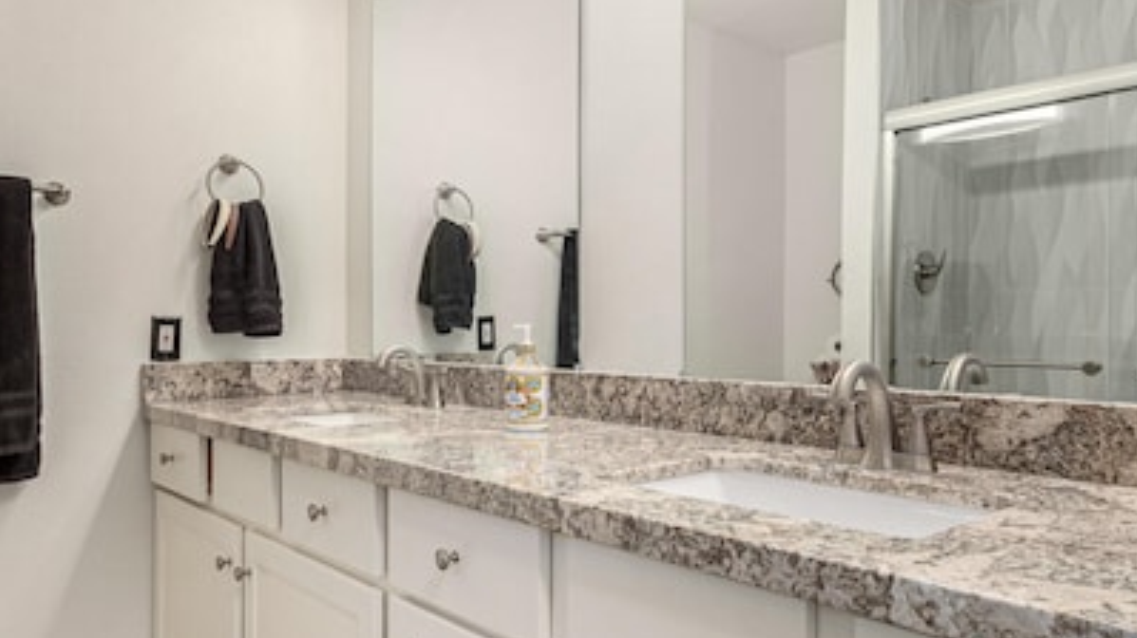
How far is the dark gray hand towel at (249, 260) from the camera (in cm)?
220.9
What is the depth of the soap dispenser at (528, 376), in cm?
158.4
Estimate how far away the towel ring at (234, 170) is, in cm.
225.2
